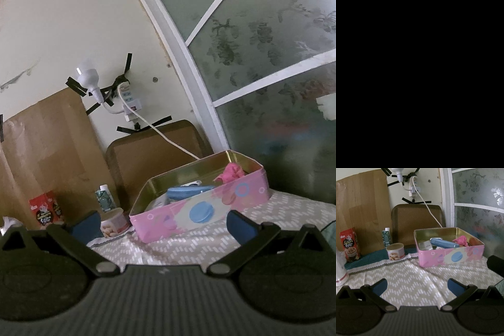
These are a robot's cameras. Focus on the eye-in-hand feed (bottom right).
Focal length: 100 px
- closer to viewer the worktop at (x=403, y=279) vs point (x=406, y=260): worktop at (x=403, y=279)
- distance camera to the tin at (x=450, y=257) (m): 0.353
- direct distance the tin at (x=450, y=257)–the worktop at (x=403, y=279) (m): 0.188
- depth reading for point (x=418, y=227) (m): 0.637
- point (x=421, y=285) depth value (m): 0.281
- 3D distance between point (x=418, y=227) and point (x=432, y=175) (m): 0.447
- depth at point (x=435, y=282) (m): 0.286
